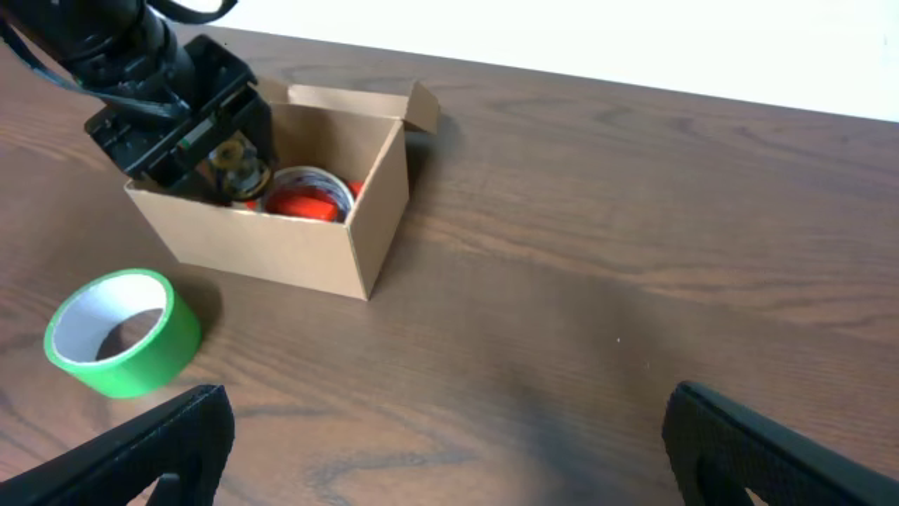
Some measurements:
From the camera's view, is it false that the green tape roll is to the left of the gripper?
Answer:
no
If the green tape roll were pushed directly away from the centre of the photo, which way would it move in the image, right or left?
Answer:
left
